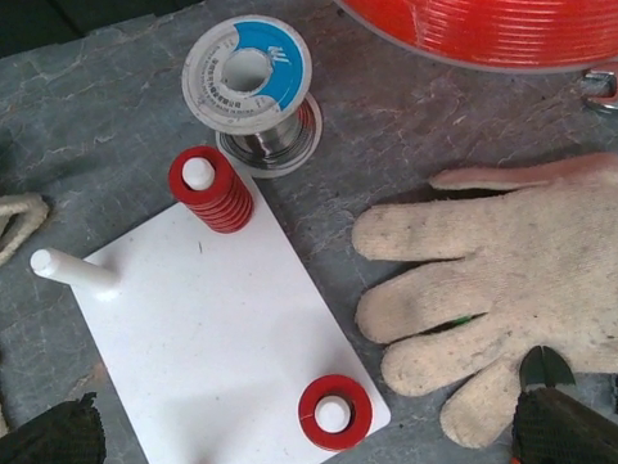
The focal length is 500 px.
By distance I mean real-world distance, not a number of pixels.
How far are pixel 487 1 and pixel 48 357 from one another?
0.992 feet

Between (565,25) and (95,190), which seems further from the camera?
(95,190)

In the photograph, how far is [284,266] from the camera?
10.45 inches

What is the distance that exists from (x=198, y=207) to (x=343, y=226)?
0.089 meters

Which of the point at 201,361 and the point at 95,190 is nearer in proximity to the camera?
the point at 201,361

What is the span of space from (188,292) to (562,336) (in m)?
0.187

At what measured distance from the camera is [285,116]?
0.776 ft

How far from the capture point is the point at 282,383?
0.250 metres

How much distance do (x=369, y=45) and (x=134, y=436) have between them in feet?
0.870

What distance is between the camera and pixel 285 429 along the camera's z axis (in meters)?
0.243

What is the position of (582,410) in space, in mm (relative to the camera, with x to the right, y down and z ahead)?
(43, 28, 78)

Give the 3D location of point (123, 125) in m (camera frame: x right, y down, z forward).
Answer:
(-0.117, -0.067, 0.313)

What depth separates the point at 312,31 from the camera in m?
0.317

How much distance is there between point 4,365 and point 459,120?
30.1 cm

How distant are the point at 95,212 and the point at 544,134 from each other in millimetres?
266

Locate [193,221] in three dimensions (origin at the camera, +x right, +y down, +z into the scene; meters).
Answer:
(-0.064, -0.006, 0.275)

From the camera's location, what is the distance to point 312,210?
287 mm

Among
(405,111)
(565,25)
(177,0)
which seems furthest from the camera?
(177,0)

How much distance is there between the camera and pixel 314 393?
0.645ft

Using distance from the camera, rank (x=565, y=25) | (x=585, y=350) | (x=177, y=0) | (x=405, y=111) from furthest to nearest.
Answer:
(x=177, y=0)
(x=405, y=111)
(x=565, y=25)
(x=585, y=350)

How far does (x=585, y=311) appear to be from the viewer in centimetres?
23.0

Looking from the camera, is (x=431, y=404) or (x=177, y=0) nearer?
(x=431, y=404)

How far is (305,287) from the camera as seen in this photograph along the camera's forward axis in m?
0.262
